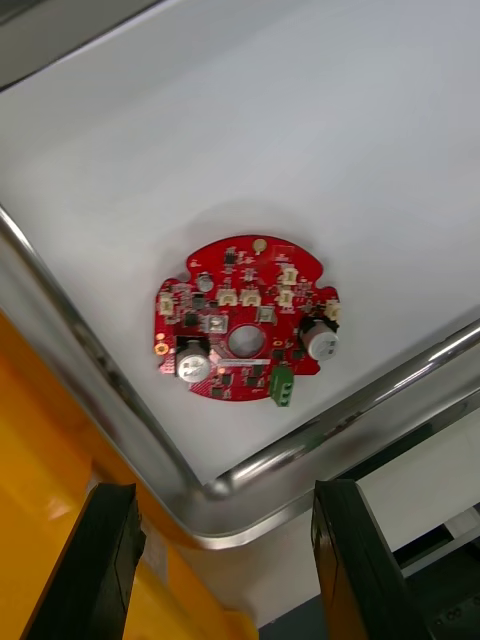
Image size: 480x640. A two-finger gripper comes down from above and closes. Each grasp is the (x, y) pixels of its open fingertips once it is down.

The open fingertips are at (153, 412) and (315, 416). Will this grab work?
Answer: No

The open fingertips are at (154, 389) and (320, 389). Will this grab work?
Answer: Yes

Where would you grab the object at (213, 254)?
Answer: [[149, 263], [332, 262]]

